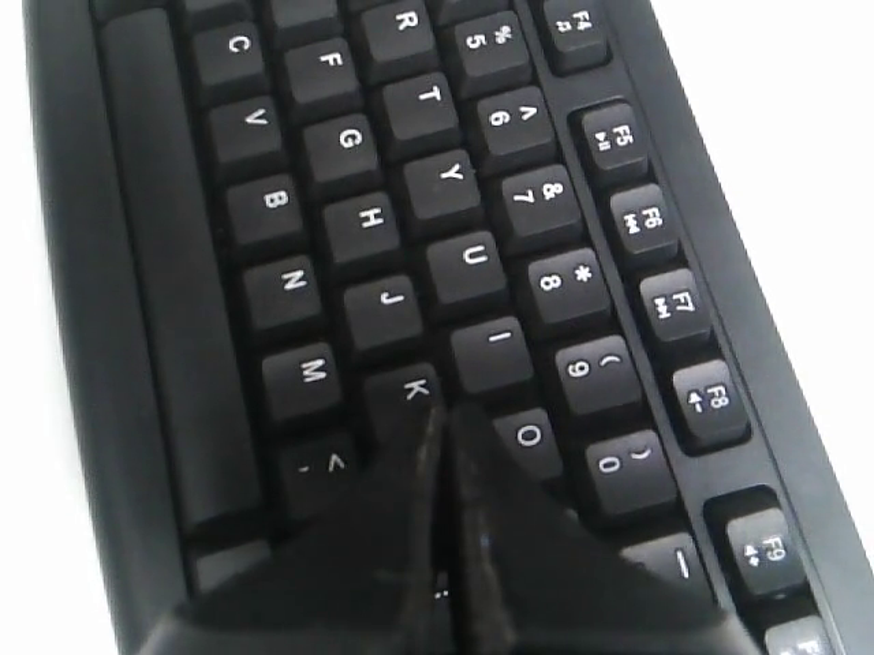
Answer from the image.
Question: Report the distance the keyboard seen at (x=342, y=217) lies ahead of the fingertips along the gripper's heading.
(A) 0.6 cm (B) 1.1 cm (C) 2.1 cm (D) 4.1 cm
Answer: D

Question: Which horizontal and vertical shift centers the end effector on the keyboard?
(A) left: 2.1 cm and up: 4.0 cm (B) right: 2.1 cm and up: 4.0 cm (C) left: 2.1 cm and down: 4.0 cm (D) right: 2.1 cm and down: 4.0 cm
Answer: A

